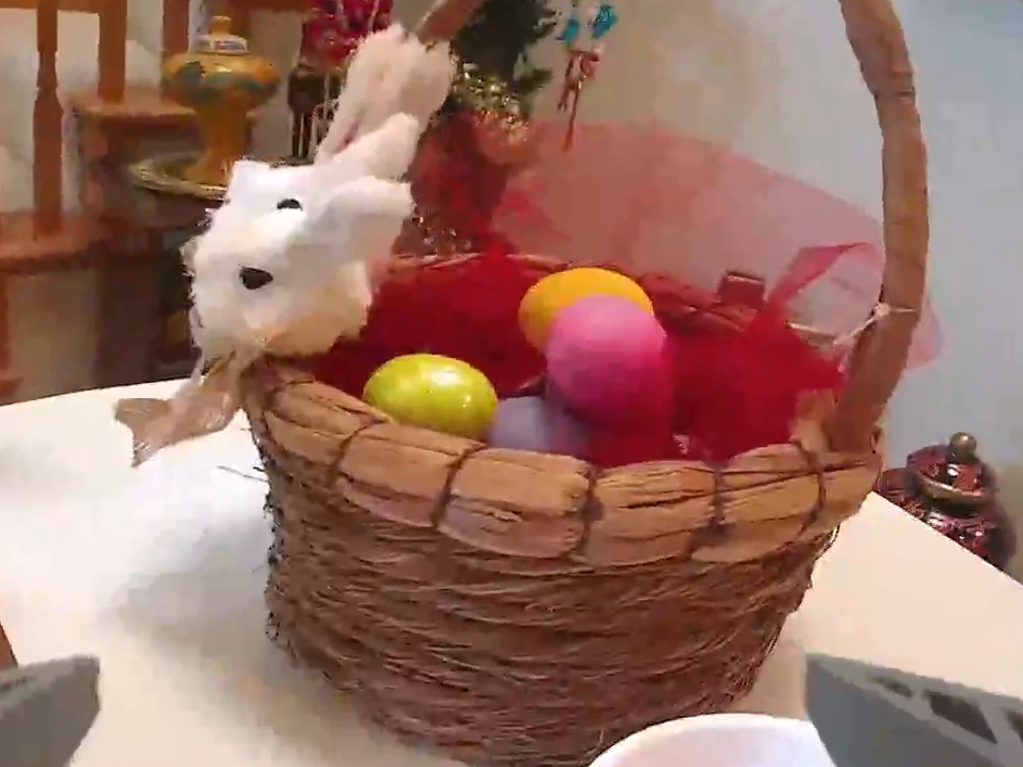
Question: How far should the jaws open to grab the pink egg near (611, 365)? Answer in meters. Return JSON.
Answer: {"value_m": 0.039}

Question: What's the camera depth reading for the basket near (506, 603)? Answer in meters. Return JSON.
Answer: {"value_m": 0.319}

